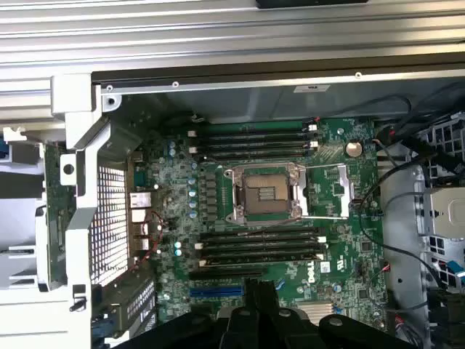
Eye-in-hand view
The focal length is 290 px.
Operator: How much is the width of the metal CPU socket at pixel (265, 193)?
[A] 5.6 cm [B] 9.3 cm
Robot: A
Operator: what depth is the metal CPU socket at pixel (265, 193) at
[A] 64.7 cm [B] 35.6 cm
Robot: B
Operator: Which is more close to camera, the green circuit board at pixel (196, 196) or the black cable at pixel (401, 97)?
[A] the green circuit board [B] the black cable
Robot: B
